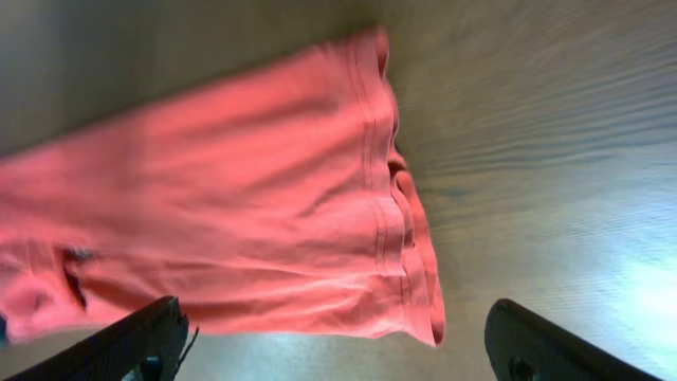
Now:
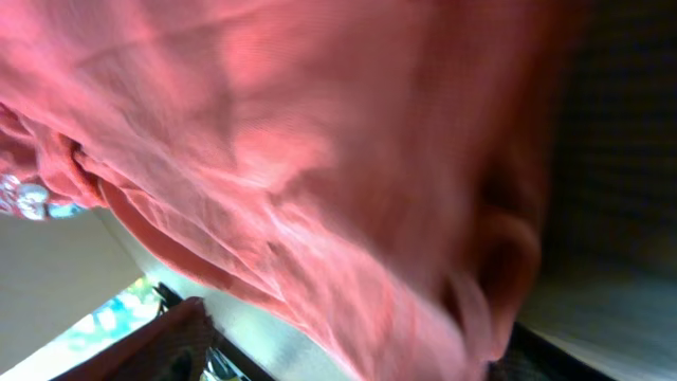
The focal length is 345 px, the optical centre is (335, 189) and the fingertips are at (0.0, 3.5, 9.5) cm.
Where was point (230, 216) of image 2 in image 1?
[267, 240]
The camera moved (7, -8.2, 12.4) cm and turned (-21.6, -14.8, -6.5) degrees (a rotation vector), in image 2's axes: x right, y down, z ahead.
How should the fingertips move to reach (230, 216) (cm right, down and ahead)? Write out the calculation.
In image 1: (267, 240)
Lens distortion: small
Corrected for the turn = (267, 240) rotated by (21.6, 14.8, 6.5) degrees = (360, 105)
Parallax in x = 360 - 230 = 130 px
Pixels from centre = 360 - 335 = 25 px
Depth = (focal length * move right - pixels from centre * move ahead) / parallax = (345 * 7 - 25 * 12.4) / 130 = (2415 - 310) / 130 = 2105 / 130 = 16.2 cm
Right of the camera = (x - centre x) * depth / focal length = (230 - 335) * 16.2 / 345 = -4.9 cm
Down from the camera = (y - centre y) * depth / focal length = (216 - 189) * 16.2 / 345 = 1.3 cm
From the fingertips = (right, down, depth) - fingertips = (-4.9, 1.3, 16.2) - (0.0, 3.5, 9.5) = (-4.9, -2.2, 6.7) cm
Is that point where the fingertips would close? no
